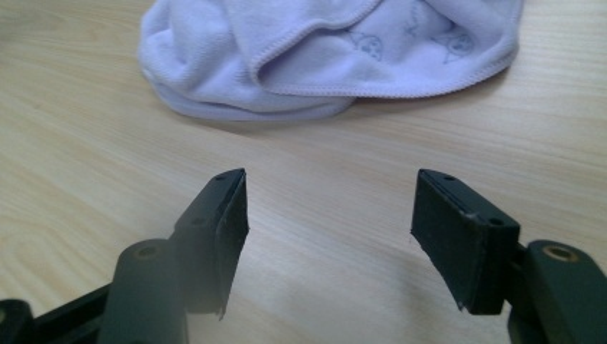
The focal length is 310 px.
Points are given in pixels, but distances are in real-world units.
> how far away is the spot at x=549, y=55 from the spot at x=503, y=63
1.3in
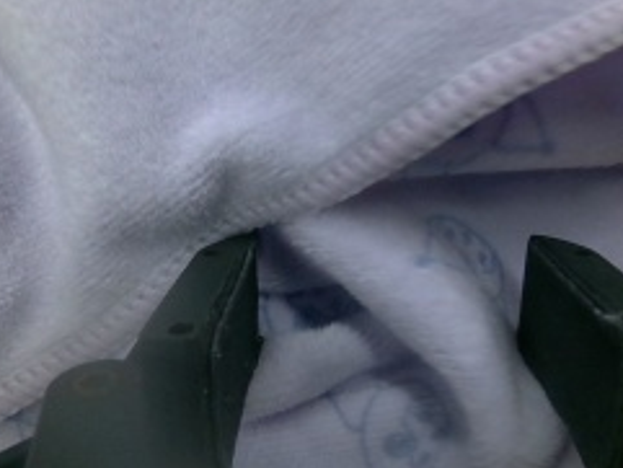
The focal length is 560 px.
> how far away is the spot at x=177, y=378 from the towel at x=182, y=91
2.1in
